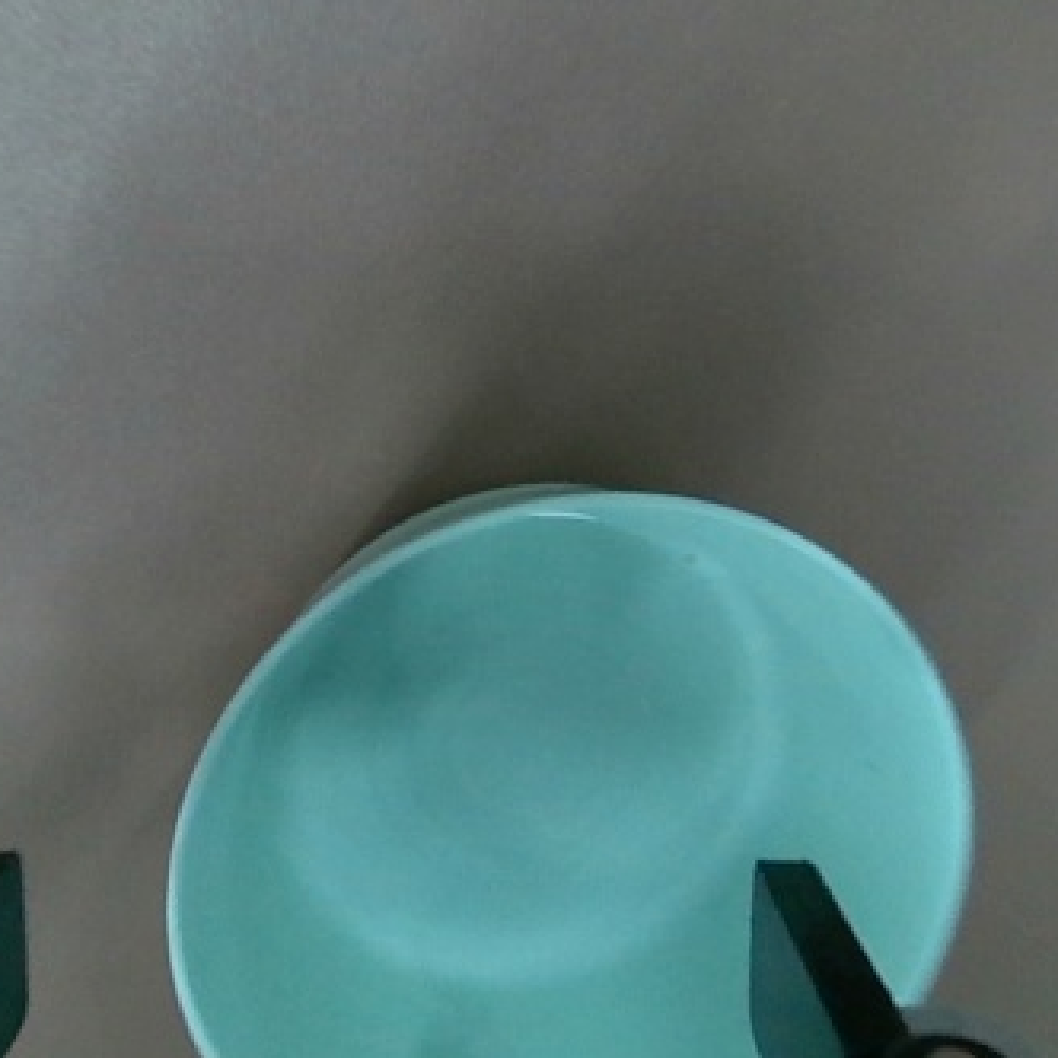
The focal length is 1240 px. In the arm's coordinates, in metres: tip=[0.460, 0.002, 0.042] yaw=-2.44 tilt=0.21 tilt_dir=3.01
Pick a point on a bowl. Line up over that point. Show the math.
Bowl: pixel (559, 788)
Going straight down, the gripper lands at: (370, 716)
Gap right in the image ≈ 0.033 m
Gap up in the image ≈ -0.017 m
Image right, in the arm's axes = (cos(yaw), sin(yaw)) = (cos(-2.44), sin(-2.44)) = (-0.764, -0.645)
Image up, in the arm's axes = (-sin(yaw), cos(yaw)) = (0.645, -0.764)
Move = gap right · image right + gap up · image up = 0.033 · (-0.764, -0.645) + (-0.017) · (0.645, -0.764) = (-0.036, -0.008) m
New position = tip + move = (0.460, 0.002) + (-0.036, -0.008) = (0.424, -0.006) m
Distance to move = √((-0.036)² + (-0.008)²) = 0.037 m
Lined up before moving (within 0.02 m)? 0.037 ≥ 0.02, so no
